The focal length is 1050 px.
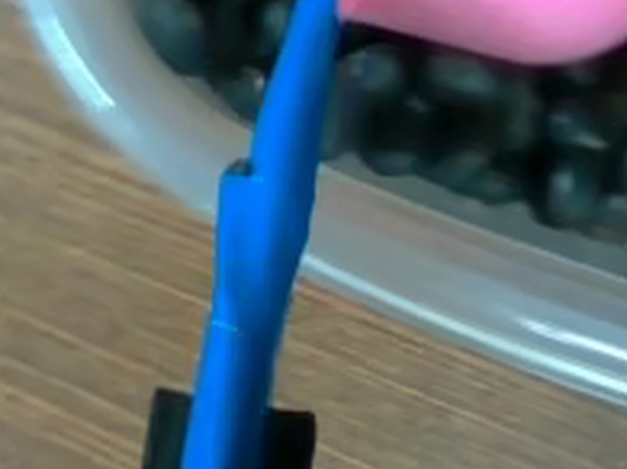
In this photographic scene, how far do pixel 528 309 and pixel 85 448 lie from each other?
0.102 meters

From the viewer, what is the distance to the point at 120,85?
109 mm

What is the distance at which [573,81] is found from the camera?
14.2 cm

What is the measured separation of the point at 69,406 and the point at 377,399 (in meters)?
0.056

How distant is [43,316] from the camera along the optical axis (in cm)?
18.5

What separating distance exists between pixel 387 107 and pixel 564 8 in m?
0.025

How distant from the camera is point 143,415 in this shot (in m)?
0.189

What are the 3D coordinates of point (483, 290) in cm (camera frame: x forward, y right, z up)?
(11.6, 1.8, -0.6)

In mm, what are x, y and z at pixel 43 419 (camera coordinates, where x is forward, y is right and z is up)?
(188, -49, -34)

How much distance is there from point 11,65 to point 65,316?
0.046 meters

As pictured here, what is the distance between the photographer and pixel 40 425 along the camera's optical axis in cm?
18.8

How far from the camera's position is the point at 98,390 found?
18.8 cm

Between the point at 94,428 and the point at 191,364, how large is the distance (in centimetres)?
2.1

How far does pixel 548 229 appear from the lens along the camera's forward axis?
141mm

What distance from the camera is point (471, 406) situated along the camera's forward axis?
0.633 ft

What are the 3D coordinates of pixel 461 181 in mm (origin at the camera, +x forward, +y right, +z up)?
(138, 19, 7)

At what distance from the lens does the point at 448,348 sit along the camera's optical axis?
0.191 meters
